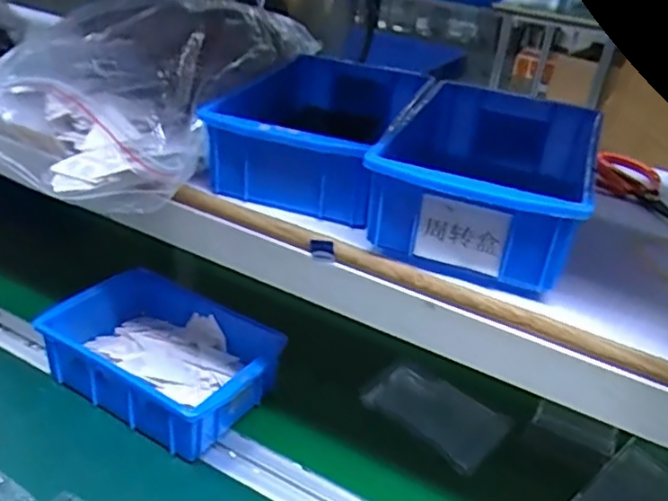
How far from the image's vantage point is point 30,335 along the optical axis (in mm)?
674

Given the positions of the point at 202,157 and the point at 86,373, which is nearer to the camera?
the point at 202,157

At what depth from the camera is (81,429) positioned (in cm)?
57.2

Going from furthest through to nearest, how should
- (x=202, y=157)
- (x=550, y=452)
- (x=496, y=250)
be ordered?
1. (x=550, y=452)
2. (x=202, y=157)
3. (x=496, y=250)

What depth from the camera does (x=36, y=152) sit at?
1.908 ft

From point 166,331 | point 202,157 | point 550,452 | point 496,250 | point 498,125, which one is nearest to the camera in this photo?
point 496,250

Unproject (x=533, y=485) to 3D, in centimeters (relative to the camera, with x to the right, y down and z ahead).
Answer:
(17.7, 20.8, 56.7)

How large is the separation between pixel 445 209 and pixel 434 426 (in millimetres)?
292

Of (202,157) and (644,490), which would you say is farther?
(644,490)

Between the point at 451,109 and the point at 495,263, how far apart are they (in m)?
0.18

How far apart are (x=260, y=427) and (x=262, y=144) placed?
0.30 m

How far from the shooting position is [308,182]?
0.43 meters

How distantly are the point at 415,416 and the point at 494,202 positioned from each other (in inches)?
12.14

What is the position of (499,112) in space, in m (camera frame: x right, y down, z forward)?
(0.132, -0.110, 0.507)

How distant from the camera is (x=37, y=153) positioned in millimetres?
582

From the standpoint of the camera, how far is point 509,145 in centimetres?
52.2

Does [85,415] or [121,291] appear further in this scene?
[121,291]

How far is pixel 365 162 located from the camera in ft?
1.23

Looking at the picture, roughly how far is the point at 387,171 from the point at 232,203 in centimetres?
13.1

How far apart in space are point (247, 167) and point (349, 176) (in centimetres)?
8.0

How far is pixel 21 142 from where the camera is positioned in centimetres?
56.1

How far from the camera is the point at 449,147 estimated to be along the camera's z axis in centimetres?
53.8

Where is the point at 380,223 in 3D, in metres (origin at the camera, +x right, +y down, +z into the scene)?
(0.029, -0.017, 0.399)
